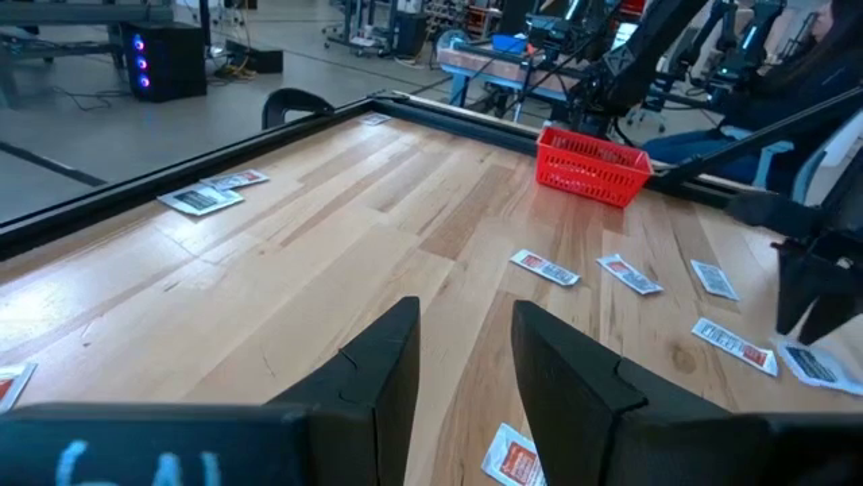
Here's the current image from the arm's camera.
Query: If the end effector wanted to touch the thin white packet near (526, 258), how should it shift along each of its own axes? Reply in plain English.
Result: Move 0.079 m right, 0.101 m down and 0.305 m forward.
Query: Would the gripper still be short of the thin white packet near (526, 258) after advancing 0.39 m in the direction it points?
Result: No
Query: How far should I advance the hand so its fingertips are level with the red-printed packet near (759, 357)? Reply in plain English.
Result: Something like 0.212 m.
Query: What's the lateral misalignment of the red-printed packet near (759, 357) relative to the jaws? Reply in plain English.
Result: Around 0.260 m right.
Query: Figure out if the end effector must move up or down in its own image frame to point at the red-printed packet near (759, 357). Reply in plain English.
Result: Down, in the camera frame.
